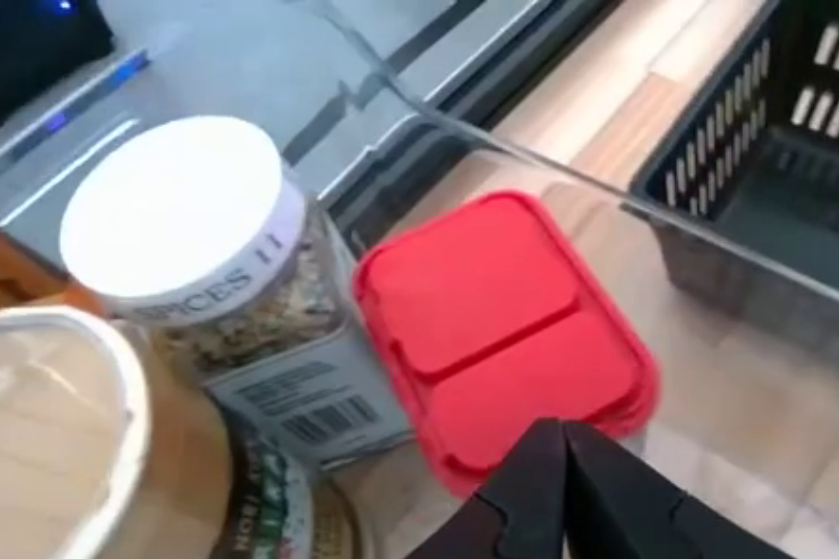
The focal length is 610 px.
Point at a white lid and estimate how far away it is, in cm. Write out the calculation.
Location: (186, 210)
Endpoints: (80, 283), (282, 167)
Span in pixels = √((282 - 80)² + (283 - 167)²) = 233 px
True span ≈ 4.2 cm
Distance from the camera = focal length · true span / span in pixels = 610 · 4.2 / 233 = 11.0 cm
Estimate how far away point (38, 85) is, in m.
1.703
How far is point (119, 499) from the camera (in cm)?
8.7
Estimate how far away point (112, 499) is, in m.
0.087
